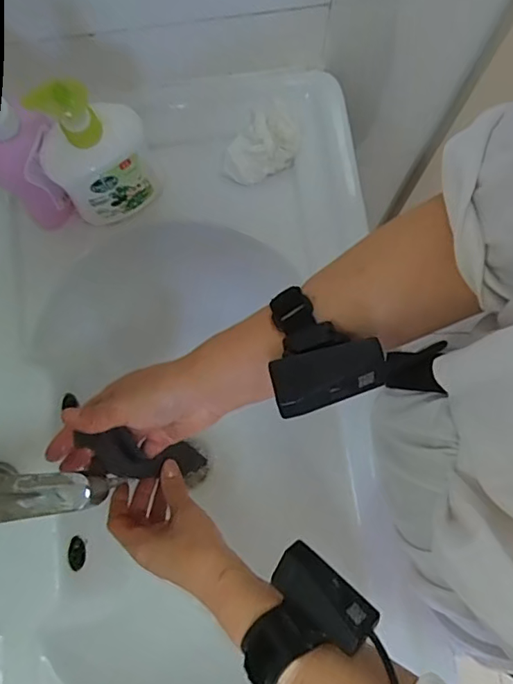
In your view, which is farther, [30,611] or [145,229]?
[145,229]

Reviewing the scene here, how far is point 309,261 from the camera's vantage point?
1.792 ft

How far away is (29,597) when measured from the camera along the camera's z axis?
47.3 cm

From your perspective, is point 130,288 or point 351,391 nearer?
point 351,391

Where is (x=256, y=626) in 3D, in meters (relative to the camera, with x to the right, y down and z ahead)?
(0.000, 0.190, 0.337)

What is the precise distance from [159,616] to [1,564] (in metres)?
0.16

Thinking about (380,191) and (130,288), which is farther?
(380,191)

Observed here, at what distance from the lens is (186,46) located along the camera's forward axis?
52.2 cm

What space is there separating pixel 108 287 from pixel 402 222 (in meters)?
0.38

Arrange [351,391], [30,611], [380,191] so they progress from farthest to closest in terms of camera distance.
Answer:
1. [380,191]
2. [30,611]
3. [351,391]

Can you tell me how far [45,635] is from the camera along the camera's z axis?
0.47 meters

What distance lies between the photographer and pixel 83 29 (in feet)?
1.54

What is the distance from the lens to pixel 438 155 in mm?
714

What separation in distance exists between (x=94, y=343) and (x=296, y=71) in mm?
377

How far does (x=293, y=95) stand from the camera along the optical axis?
54.1 centimetres

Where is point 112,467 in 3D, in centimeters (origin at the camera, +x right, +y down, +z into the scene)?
(-12.0, 10.4, 42.1)

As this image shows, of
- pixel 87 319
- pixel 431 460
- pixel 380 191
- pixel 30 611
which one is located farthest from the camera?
pixel 380 191

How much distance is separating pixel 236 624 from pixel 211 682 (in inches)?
7.57

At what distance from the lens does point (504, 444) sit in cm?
24.5

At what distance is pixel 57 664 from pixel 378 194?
738mm

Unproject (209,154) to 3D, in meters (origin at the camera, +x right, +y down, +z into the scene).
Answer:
(-0.052, -0.207, 0.557)

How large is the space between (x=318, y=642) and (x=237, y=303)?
373 millimetres

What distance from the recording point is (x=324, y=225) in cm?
54.5
